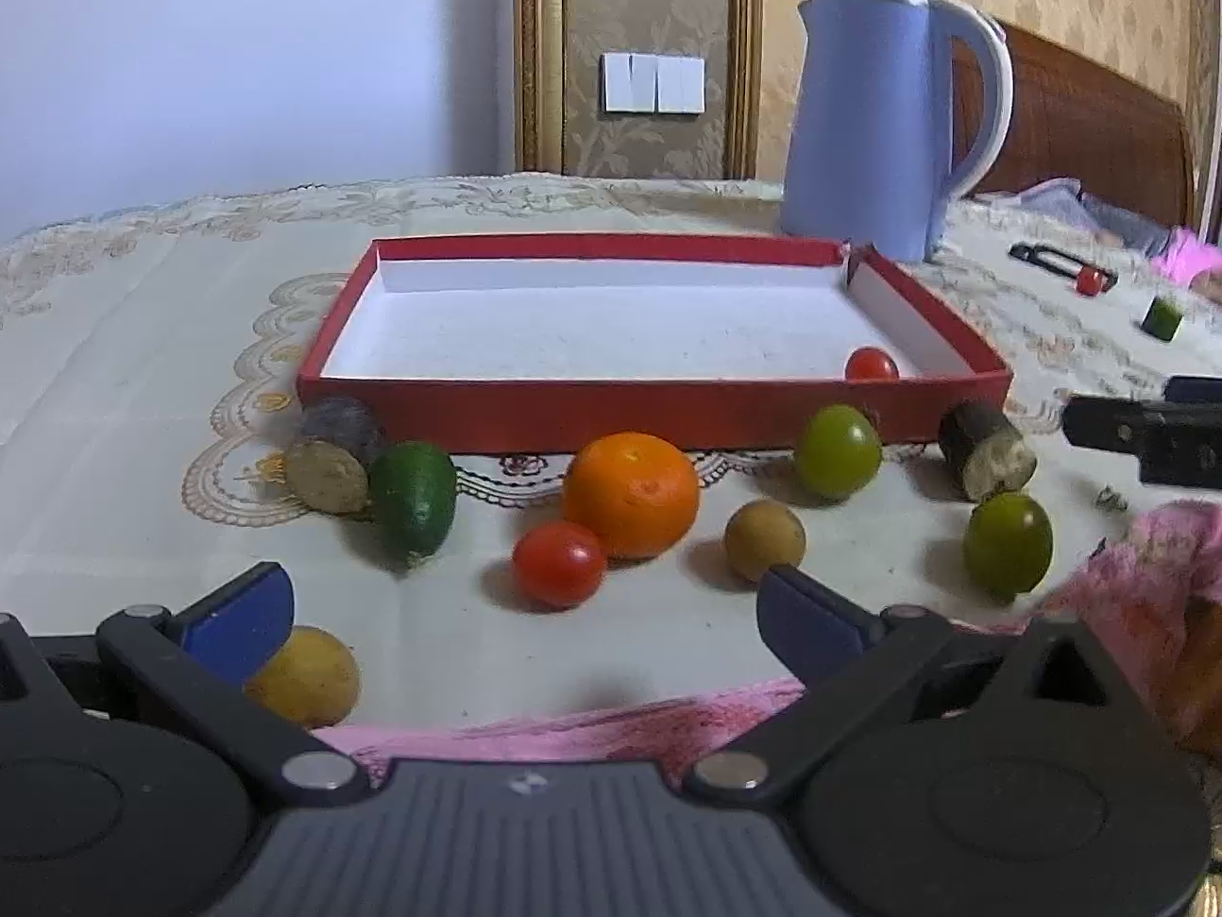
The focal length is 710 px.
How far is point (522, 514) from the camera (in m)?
0.24
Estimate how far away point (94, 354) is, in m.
0.36
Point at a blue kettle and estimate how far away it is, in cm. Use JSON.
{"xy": [874, 173], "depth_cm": 49.0}
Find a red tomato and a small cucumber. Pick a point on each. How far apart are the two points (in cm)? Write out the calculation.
Red tomato: pixel (558, 561), depth ≈ 19.3 cm
Small cucumber: pixel (412, 480), depth ≈ 21.4 cm
Offset in the image plane ≈ 4.9 cm
Depth offset = 21.4 − 19.3 = 2.1 cm
Straight-line distance = √(offset in the image plane² + depth offset²) = √(4.9² + 2.1²) = 5.3 cm
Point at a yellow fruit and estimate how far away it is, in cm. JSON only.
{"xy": [763, 535], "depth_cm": 20.1}
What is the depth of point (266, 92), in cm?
88.1
